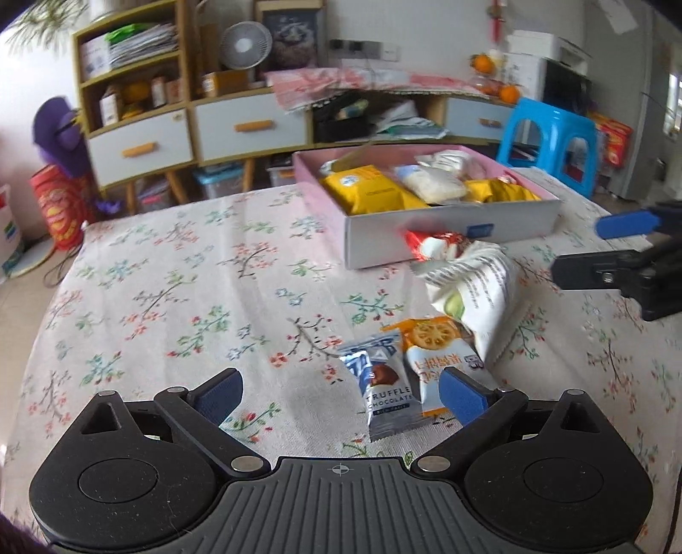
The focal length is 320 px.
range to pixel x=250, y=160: 39.5 in
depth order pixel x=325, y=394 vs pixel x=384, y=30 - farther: pixel x=384, y=30
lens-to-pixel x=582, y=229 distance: 12.8 in
